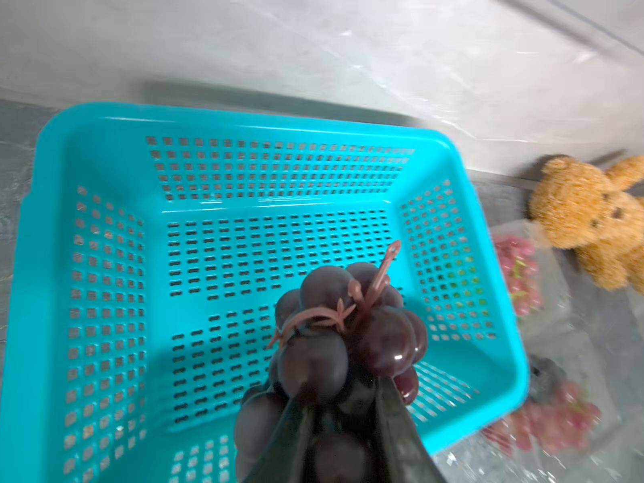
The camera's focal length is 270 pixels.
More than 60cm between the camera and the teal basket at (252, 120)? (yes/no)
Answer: no
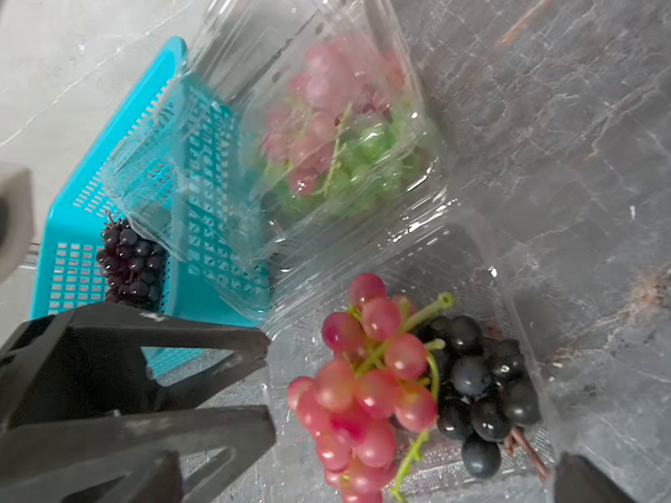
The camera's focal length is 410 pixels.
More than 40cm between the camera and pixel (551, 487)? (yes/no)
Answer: no
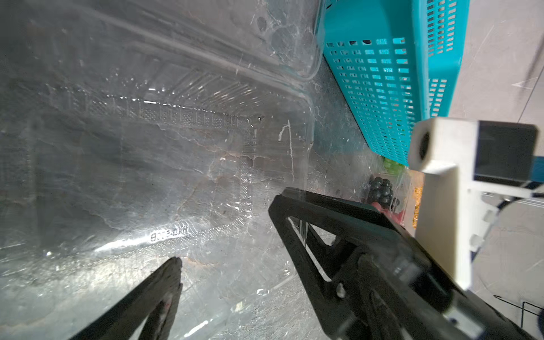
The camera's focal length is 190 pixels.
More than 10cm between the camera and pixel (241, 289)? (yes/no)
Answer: yes
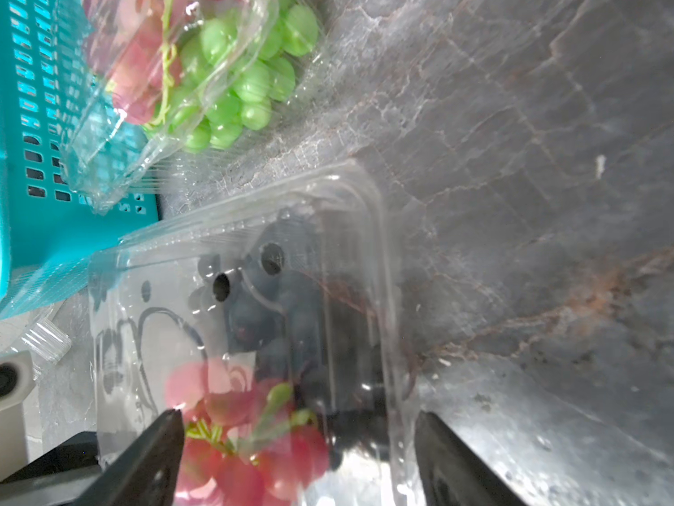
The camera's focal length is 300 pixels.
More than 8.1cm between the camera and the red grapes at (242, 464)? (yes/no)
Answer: yes
